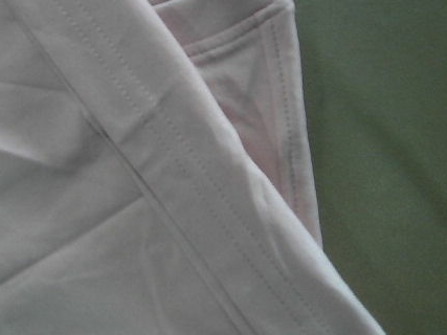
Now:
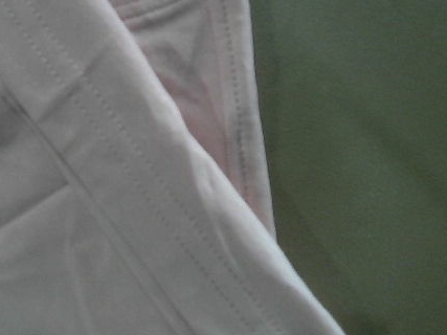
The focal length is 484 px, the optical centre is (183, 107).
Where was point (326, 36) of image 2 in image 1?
[366, 68]
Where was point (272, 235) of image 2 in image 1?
[318, 242]
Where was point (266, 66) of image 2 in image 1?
[313, 95]
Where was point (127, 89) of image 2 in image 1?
[193, 116]
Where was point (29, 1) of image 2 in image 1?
[110, 42]
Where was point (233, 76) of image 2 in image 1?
[285, 104]
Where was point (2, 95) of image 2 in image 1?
[88, 122]
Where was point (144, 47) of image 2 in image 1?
[208, 79]
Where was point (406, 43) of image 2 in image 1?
[439, 73]
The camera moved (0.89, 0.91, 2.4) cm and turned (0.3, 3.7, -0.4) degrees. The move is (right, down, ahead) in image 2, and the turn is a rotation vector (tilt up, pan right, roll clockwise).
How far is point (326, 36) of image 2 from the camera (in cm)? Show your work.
In image 1: (366, 68)
Lens distortion: small
Corrected for the turn = (366, 68) rotated by (-0.3, -3.7, 0.4) degrees = (331, 73)
Disparity in y = 73 - 36 = 37 px
Pixels from centre = 73 - 107 = -34 px
Depth = (focal length * move down - pixels from centre * move ahead) / disparity = (484 * 0.91 - (-34) * 2.4) / 37 = (440.44 - (-81.6)) / 37 = 522.04 / 37 = 14.1 cm
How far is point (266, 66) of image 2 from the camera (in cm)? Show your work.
In image 1: (313, 95)
Lens distortion: small
Corrected for the turn = (313, 95) rotated by (-0.3, -3.7, 0.4) degrees = (280, 98)
Disparity in y = 98 - 66 = 32 px
Pixels from centre = 98 - 107 = -9 px
Depth = (focal length * move down - pixels from centre * move ahead) / disparity = (484 * 0.91 - (-9) * 2.4) / 32 = (440.44 - (-21.6)) / 32 = 462.04 / 32 = 14.4 cm
